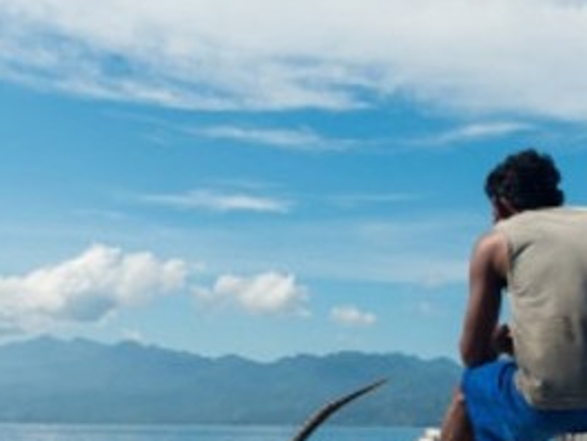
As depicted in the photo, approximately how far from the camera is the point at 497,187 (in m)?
5.65

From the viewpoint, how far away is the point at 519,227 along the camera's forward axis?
5.10 m

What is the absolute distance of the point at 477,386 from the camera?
5.29 m

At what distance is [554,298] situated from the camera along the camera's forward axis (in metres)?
4.85

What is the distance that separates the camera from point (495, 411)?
5.18 meters

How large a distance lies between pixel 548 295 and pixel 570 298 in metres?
0.10

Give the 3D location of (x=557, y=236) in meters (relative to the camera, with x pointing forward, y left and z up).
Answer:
(5.00, -1.26, -0.08)

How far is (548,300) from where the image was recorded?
4.85m

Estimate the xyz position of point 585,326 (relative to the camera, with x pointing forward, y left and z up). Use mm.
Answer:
(4827, -1355, -496)

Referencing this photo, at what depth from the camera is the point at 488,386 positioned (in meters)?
5.20

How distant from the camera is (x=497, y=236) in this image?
16.7 feet

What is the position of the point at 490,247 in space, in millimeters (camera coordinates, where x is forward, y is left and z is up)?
(5119, -963, -136)
